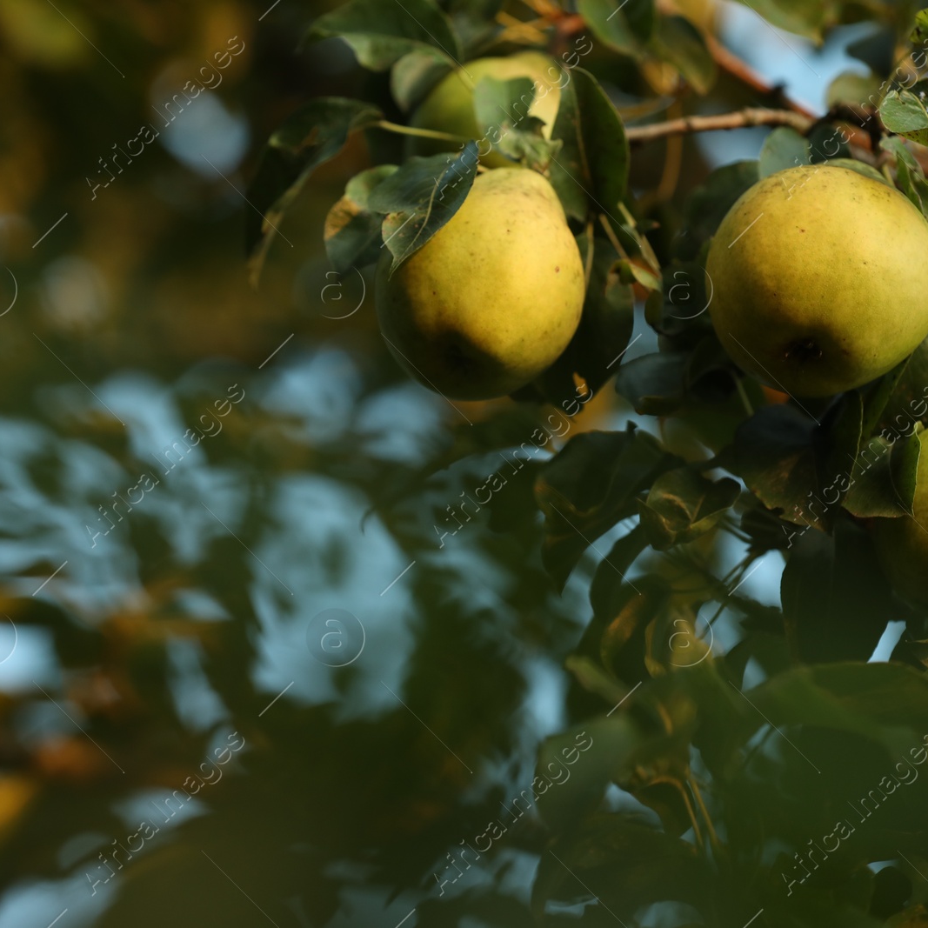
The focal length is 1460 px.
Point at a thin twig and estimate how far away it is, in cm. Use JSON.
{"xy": [718, 123], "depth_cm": 52.2}
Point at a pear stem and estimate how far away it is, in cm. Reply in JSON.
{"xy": [421, 132], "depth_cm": 48.4}
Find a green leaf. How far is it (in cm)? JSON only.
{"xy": [861, 703], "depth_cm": 37.3}
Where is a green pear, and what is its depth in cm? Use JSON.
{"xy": [824, 278], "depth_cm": 42.2}
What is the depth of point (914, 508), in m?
0.443
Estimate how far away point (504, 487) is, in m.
0.540
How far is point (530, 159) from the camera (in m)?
0.490
